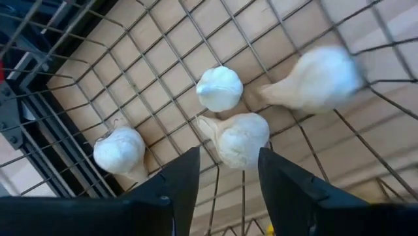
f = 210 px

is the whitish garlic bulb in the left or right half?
Left.

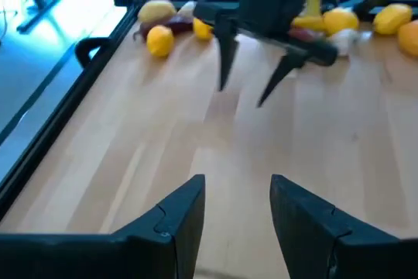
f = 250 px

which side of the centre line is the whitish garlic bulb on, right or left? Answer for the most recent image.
Right.

